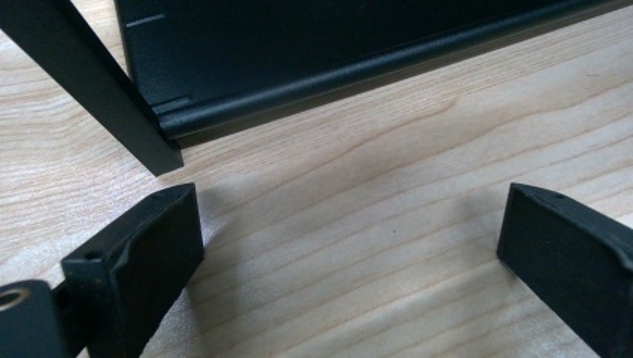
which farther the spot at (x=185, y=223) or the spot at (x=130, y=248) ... The spot at (x=185, y=223)
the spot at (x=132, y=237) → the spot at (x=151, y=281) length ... 1.2 cm
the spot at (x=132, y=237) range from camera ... 6.7 cm
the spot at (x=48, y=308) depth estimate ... 5.2 cm
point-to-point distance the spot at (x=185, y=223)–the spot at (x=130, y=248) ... 2.4 cm
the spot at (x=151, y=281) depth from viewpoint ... 7.3 cm
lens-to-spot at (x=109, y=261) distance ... 6.1 cm
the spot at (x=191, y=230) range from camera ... 9.4 cm
